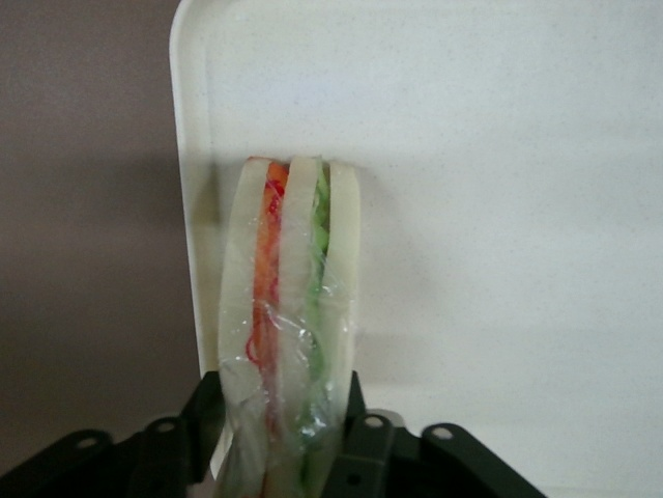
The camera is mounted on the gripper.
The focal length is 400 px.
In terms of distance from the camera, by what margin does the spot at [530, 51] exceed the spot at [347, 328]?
by 1.3 in
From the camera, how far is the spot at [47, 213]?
Approximately 7.7 in.
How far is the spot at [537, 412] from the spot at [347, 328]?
I get 5.6 in.
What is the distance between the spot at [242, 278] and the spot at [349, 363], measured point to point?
They're about 1.7 in apart.
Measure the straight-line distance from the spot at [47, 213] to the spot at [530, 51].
approx 9.0 in
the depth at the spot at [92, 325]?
Depth: 8.3 in.
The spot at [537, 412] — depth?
Approximately 8.2 in.
